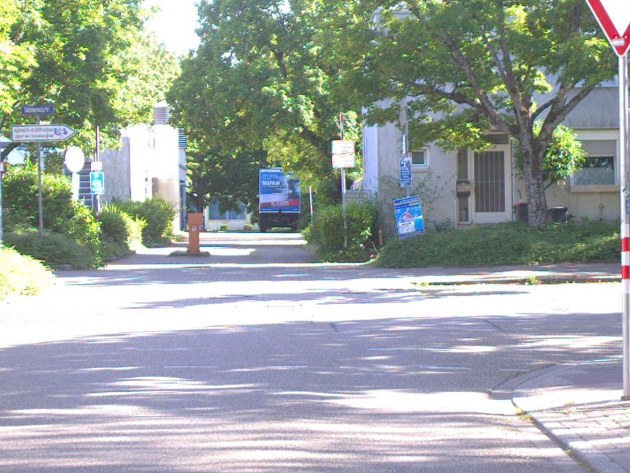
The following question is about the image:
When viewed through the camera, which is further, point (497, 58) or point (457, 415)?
point (497, 58)

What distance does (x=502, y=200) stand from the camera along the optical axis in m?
52.4

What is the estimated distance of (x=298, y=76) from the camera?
70.9 m

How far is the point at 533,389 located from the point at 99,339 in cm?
714

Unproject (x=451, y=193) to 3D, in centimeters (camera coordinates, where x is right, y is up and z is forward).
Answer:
(356, 111, 5189)

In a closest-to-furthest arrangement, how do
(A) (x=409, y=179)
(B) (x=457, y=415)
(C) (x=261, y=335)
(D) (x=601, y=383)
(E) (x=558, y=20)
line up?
(B) (x=457, y=415) < (D) (x=601, y=383) < (C) (x=261, y=335) < (E) (x=558, y=20) < (A) (x=409, y=179)

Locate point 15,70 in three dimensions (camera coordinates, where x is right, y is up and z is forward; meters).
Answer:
(-5.03, 2.77, 33.44)

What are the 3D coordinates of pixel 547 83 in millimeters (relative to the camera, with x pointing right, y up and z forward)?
(5211, 3402, 44454)

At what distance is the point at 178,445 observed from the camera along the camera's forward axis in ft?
41.1

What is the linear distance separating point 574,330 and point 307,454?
11.1 metres

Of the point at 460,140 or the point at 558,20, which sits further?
the point at 460,140

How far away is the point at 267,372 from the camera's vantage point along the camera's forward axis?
57.8ft

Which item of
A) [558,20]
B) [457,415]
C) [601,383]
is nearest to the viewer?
[457,415]

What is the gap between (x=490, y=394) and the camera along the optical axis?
15529 millimetres

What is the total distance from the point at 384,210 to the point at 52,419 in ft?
121

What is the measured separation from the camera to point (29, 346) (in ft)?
70.7

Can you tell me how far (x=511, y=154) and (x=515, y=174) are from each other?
54 centimetres

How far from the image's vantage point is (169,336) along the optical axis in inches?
870

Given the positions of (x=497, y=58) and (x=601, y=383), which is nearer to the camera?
(x=601, y=383)

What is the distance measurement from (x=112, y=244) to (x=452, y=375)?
2974cm

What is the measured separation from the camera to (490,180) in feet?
171

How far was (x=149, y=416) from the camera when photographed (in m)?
14.1

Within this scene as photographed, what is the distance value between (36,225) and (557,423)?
1192 inches
